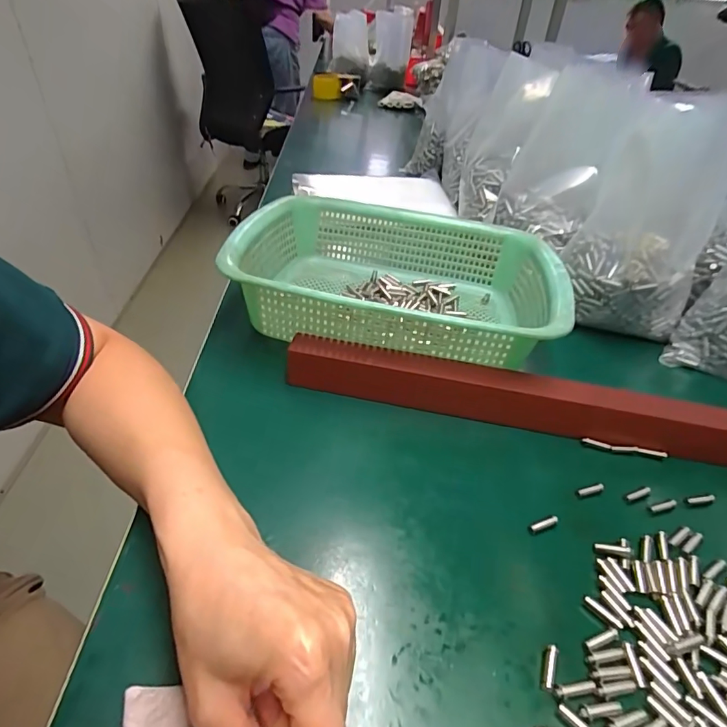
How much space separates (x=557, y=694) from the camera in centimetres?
22.5

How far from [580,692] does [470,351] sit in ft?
0.73

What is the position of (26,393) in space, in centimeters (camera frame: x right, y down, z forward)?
(-20.4, 1.8, 27.5)

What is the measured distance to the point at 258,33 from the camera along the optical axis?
174.7 centimetres

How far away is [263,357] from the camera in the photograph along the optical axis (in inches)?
15.93

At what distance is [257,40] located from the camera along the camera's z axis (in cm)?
177.0

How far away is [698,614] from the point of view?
10.32 inches

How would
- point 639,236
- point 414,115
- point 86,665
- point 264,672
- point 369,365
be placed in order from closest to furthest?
point 264,672
point 86,665
point 369,365
point 639,236
point 414,115

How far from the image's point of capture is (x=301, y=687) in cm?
16.5

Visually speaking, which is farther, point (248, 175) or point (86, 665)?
point (248, 175)

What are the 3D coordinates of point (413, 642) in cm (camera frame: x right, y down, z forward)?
(2.6, 14.6, 24.1)

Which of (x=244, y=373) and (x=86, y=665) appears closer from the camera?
(x=86, y=665)

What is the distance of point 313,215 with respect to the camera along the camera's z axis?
521 mm

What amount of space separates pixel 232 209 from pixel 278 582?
98.43 inches

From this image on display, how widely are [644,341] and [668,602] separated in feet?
0.99

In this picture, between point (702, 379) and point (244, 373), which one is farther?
point (702, 379)

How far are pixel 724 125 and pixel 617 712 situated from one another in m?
0.44

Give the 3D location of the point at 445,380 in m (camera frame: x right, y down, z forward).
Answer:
(0.063, 0.013, 0.356)

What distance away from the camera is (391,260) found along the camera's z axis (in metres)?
0.54

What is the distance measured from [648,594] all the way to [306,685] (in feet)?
0.70

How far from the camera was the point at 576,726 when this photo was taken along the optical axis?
21.6 cm

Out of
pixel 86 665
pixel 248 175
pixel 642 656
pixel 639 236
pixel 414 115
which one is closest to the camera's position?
pixel 86 665

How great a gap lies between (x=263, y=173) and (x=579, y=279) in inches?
91.46
